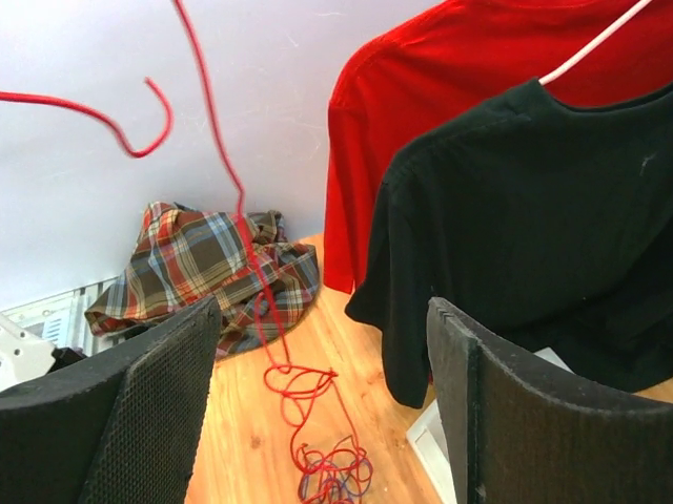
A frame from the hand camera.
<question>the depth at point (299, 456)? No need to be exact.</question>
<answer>522 mm.</answer>
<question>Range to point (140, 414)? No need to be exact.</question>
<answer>91 mm.</answer>
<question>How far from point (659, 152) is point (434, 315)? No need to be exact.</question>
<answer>334 mm.</answer>
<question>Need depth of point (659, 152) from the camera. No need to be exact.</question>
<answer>358 mm.</answer>
